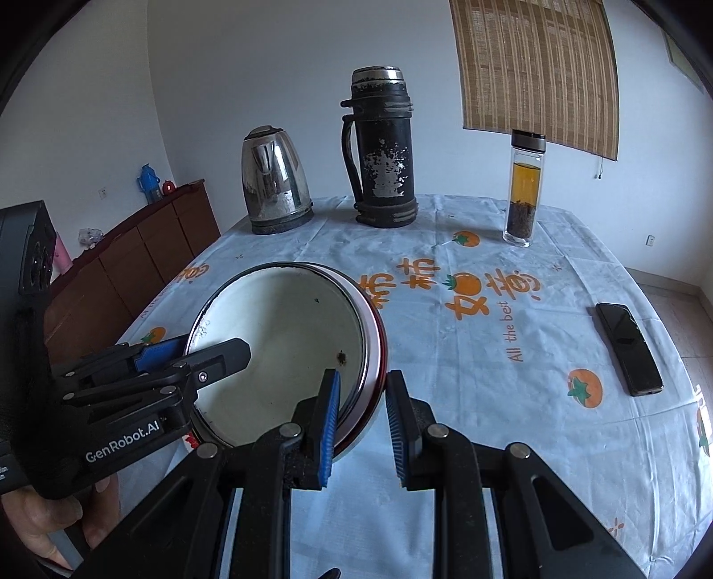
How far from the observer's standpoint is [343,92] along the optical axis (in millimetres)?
1348

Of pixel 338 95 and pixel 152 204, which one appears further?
pixel 152 204

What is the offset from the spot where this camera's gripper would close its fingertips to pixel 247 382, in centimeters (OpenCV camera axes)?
(-7.4, 1.3, 3.3)

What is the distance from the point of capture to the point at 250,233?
62.3 centimetres

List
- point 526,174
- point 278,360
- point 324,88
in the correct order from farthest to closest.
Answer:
point 324,88 > point 526,174 > point 278,360

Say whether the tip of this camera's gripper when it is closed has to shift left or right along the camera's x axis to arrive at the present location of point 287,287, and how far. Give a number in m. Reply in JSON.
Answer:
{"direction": "left", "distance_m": 0.045}

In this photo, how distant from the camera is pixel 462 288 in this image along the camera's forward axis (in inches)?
14.51

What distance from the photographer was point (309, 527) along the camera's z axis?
163 millimetres

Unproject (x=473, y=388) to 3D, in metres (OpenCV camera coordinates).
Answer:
(0.115, 0.082, 0.249)

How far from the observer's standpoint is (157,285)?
1.722 meters

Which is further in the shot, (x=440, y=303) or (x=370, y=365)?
(x=440, y=303)

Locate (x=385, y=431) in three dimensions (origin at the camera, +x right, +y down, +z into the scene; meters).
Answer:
(0.023, 0.112, 0.228)

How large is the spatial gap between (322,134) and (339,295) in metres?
1.858

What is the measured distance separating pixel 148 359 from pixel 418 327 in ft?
0.916

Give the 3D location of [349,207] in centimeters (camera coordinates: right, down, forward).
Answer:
(-2.6, -25.3, 66.5)

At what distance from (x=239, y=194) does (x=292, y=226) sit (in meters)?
1.843

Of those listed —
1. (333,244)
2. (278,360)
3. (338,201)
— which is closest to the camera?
(278,360)

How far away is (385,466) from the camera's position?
202mm

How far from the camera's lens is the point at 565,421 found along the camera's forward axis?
0.644 feet

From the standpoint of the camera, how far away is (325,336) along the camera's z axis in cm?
16.7

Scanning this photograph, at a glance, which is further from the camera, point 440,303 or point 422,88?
point 422,88

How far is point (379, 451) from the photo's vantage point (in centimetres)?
21.3

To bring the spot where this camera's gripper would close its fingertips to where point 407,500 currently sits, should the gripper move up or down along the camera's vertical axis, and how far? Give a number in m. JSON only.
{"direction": "down", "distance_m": 0.117}

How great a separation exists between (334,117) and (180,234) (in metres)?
1.532

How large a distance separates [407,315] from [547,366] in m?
0.185

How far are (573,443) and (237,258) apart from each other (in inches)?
24.30

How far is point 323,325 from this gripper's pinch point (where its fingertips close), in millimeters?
51
